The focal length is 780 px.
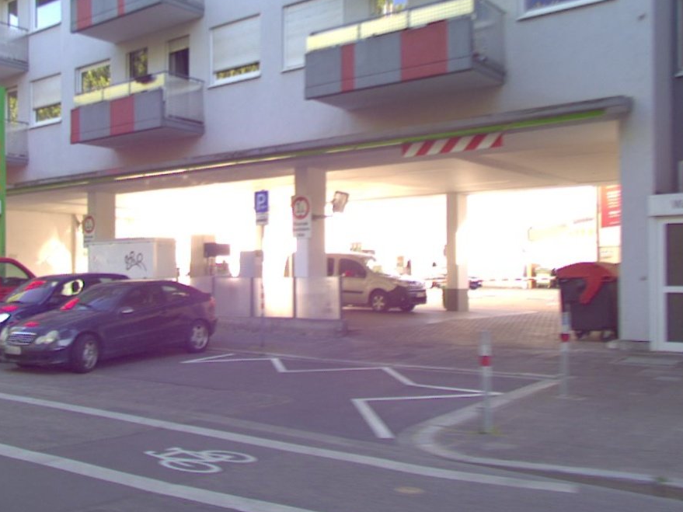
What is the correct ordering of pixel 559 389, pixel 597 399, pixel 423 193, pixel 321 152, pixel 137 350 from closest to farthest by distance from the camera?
pixel 597 399
pixel 559 389
pixel 137 350
pixel 321 152
pixel 423 193

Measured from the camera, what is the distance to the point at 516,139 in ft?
48.4

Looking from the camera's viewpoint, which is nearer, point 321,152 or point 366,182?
point 321,152

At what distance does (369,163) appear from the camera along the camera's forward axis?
17921 mm

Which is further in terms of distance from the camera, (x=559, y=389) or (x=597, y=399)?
(x=559, y=389)

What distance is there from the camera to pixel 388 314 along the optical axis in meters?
22.2

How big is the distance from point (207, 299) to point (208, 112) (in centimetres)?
574

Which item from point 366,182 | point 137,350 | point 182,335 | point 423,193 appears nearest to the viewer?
point 137,350

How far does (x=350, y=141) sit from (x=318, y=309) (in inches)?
141

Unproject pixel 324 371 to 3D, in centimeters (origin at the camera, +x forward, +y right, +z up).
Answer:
(1164, -28, -168)

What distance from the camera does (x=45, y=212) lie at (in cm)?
2906

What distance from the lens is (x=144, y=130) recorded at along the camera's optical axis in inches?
709

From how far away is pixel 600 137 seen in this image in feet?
49.8

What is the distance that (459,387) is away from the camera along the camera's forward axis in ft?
33.5

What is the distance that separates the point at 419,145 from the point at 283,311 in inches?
188

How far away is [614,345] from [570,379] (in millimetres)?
3400

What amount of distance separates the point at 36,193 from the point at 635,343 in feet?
56.2

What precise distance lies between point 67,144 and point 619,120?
48.5 feet

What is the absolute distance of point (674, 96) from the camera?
14.0 m

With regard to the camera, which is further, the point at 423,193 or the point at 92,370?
the point at 423,193

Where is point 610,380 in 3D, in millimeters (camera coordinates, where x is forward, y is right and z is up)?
(10378, 3348, -1529)

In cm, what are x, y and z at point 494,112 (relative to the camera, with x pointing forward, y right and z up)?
(1396, 260, 242)

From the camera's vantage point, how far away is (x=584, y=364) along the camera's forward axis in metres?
11.7
